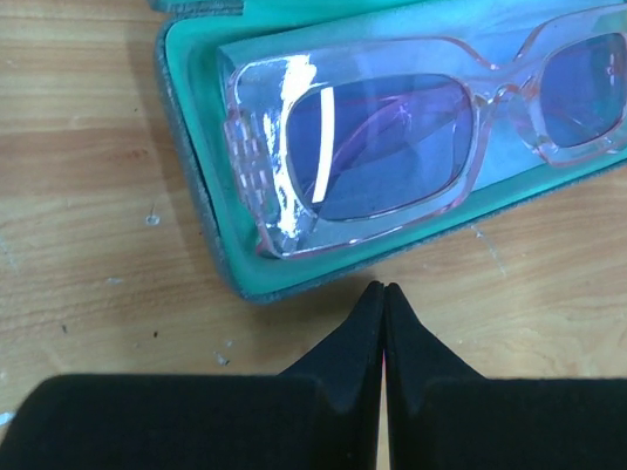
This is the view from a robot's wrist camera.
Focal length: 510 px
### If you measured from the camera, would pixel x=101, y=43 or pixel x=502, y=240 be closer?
pixel x=101, y=43

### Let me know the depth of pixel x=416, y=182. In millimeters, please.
121

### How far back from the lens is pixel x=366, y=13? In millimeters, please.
114

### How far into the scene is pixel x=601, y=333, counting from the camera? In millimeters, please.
194

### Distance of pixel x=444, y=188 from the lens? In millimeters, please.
124

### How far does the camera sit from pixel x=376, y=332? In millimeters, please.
104

